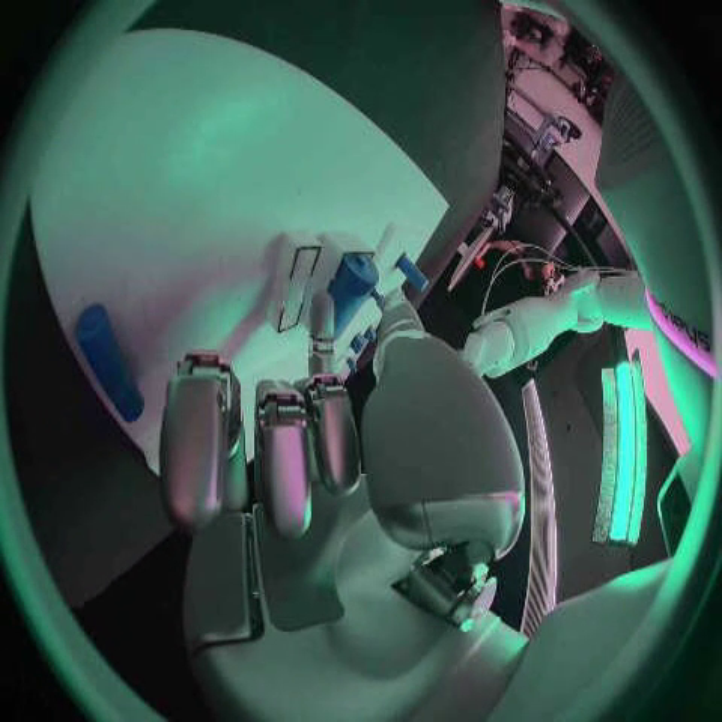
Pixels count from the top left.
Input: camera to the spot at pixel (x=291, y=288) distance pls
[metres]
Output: The spot at pixel (x=291, y=288) sits about 0.116 metres away.
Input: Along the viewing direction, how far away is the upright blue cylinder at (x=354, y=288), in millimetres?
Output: It's 132 millimetres away.
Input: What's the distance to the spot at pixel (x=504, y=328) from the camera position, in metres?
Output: Roughly 0.368 metres.
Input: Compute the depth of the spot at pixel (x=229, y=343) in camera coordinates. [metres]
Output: 0.120 metres or so.
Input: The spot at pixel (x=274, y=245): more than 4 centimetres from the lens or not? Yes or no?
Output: yes
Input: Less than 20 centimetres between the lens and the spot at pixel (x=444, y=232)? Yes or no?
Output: no
